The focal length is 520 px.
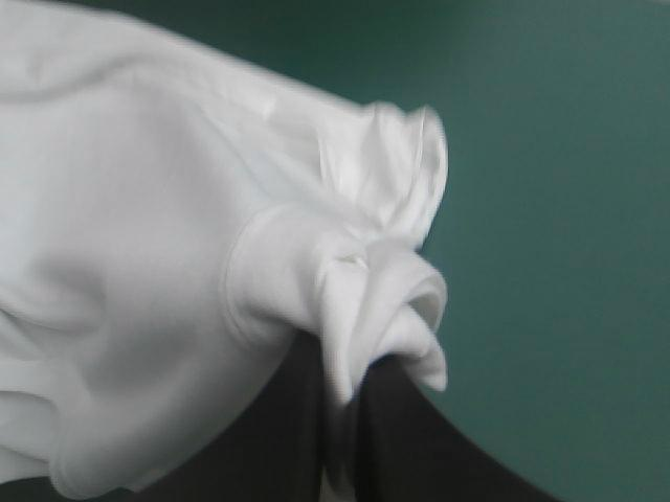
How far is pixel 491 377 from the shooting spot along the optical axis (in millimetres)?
392

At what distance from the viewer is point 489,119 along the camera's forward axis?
0.494 meters

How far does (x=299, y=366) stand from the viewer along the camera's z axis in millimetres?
97

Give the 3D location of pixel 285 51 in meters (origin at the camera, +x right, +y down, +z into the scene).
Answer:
(-0.049, -0.179, 0.530)

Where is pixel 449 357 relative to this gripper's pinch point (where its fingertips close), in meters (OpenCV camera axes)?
(0.088, 0.068, 0.276)

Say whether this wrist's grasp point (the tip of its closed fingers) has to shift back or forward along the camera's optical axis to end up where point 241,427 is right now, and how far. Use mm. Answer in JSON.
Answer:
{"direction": "back", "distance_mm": 46}

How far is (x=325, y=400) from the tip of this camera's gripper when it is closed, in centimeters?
2.7

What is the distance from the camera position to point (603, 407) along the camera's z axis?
382 millimetres

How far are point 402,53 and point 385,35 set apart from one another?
3.1cm

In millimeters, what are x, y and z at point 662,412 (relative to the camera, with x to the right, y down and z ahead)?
(239, 136, 380)

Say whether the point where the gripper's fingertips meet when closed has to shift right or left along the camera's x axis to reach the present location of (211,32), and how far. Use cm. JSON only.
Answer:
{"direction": "left", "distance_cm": 12.7}

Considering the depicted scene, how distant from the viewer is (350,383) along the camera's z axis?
0.096 meters

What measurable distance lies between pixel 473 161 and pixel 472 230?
70mm

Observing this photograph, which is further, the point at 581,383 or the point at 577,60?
the point at 577,60

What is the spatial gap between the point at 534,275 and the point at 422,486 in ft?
1.299

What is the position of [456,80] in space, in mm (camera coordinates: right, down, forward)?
(122, -146, 515)

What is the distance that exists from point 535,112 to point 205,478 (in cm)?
50.1

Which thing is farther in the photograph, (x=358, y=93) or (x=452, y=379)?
(x=358, y=93)

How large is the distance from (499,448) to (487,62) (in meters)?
0.361

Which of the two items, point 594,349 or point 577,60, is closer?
point 594,349

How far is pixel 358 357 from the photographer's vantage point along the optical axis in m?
0.100

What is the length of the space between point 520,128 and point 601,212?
0.105 meters

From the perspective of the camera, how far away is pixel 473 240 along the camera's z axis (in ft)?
1.445

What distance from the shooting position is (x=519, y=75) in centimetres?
51.7

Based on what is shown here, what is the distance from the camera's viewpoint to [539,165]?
1.548ft
